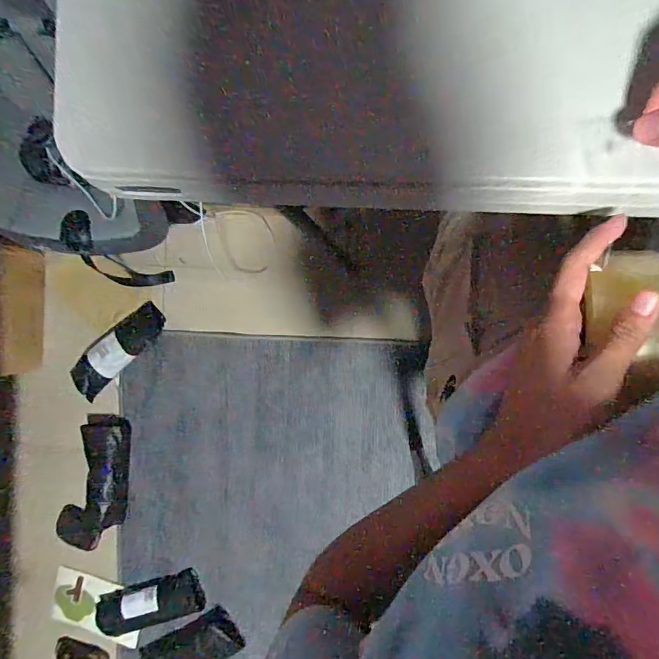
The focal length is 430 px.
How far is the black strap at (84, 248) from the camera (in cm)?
103.7
